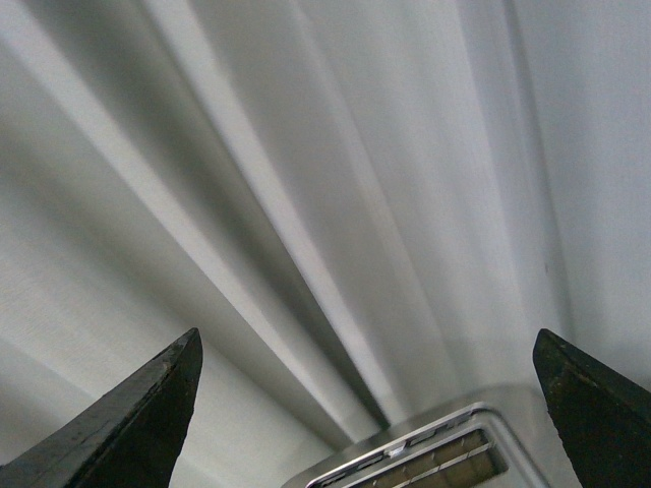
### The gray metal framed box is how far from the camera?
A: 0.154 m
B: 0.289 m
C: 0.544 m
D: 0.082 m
B

